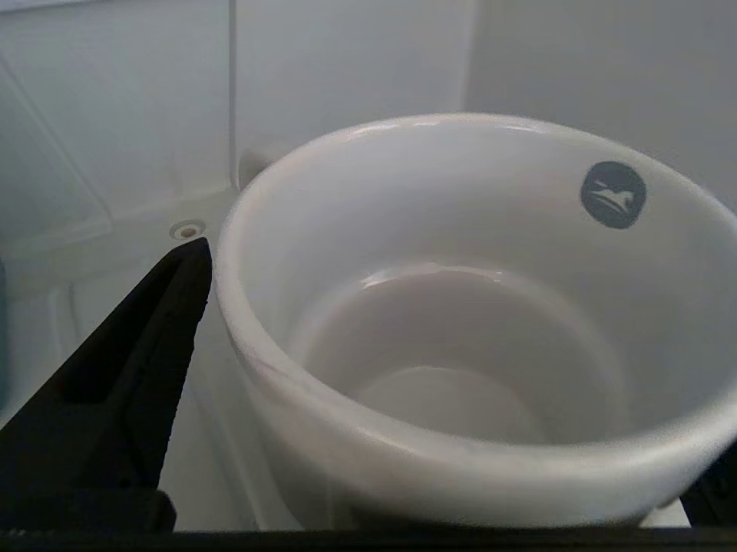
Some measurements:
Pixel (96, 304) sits 0.165 meters from the camera.
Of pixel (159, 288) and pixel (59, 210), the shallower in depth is pixel (159, 288).
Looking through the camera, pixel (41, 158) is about 0.167 meters away.
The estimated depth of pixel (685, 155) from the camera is 0.154 meters.
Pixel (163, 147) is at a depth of 0.186 meters.
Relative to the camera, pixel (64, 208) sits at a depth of 0.179 meters.
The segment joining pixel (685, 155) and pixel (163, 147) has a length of 0.180 meters.
